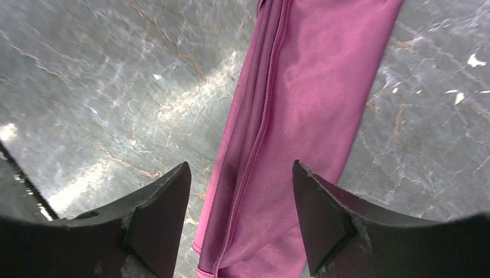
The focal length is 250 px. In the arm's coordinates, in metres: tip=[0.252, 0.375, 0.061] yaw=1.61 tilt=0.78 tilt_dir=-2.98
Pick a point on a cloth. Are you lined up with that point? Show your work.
Cloth: at (319, 41)
Going straight down, the gripper lands at: (245, 159)
Error right in the image ≈ 0.049 m
Error up in the image ≈ 0.080 m
Image right, in the arm's axes = (cos(yaw), sin(yaw)) = (cos(1.61), sin(1.61)) = (-0.039, 0.999)
Image up, in the arm's axes = (-sin(yaw), cos(yaw)) = (-0.999, -0.039)
Move = error right × image right + error up × image up = 0.049 × (-0.039, 0.999) + 0.080 × (-0.999, -0.039) = (-0.082, 0.046) m
Goal = tip + move = (0.252, 0.375) + (-0.082, 0.046) = (0.170, 0.421) m
Length of the move = √((-0.082)² + 0.046²) = 0.094 m
Lined up (within 0.02 m)? 0.094 ≥ 0.02, so no
